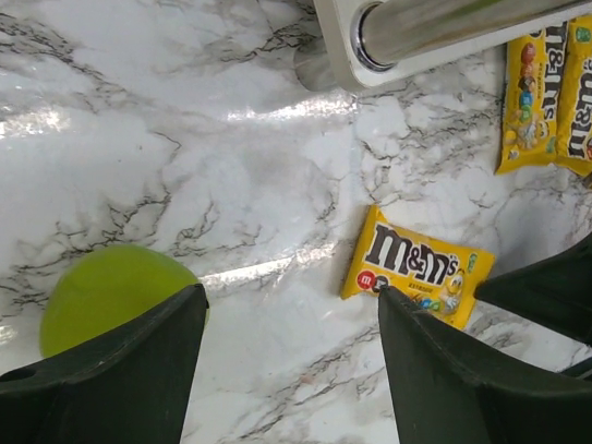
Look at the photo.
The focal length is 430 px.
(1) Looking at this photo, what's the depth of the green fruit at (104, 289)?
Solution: 0.17 m
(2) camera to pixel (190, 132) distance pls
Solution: 0.23 m
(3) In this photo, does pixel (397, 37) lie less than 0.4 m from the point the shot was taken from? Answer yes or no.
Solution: Yes
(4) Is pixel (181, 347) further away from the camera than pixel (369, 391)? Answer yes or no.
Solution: No
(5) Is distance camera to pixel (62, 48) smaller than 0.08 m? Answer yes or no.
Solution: No
